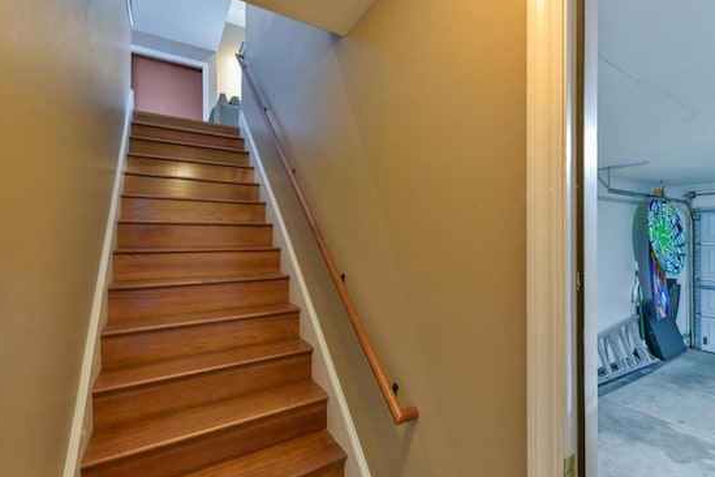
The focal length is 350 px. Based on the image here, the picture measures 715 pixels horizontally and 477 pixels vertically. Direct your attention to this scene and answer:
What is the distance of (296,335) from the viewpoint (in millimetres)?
2093

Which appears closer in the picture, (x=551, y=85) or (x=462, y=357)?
(x=551, y=85)

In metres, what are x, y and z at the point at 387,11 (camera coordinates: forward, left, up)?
(1.32, -0.12, 0.86)

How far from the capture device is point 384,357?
1.38 m

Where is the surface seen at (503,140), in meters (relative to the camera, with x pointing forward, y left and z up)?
(0.85, -0.36, 0.24)

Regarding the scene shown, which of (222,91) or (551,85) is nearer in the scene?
(551,85)

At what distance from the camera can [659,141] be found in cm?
272

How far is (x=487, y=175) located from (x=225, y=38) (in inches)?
231

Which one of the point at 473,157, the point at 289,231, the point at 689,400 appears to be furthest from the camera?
the point at 689,400

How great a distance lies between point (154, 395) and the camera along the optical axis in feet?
5.18

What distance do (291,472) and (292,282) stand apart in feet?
3.52

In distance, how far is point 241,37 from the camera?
555cm

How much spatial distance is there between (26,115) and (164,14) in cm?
499

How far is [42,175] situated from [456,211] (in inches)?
42.3

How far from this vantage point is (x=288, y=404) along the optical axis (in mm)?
1683

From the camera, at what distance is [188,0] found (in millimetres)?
4317

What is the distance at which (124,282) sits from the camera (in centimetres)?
202

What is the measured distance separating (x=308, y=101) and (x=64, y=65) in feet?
4.02

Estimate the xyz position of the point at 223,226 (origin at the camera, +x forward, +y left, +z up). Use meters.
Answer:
(2.50, 0.95, 0.09)

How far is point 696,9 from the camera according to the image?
1.15 metres

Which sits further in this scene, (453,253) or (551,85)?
(453,253)

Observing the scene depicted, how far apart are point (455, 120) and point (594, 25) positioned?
1.21 feet

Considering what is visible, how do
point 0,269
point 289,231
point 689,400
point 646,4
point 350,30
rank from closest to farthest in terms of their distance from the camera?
point 0,269
point 646,4
point 350,30
point 289,231
point 689,400
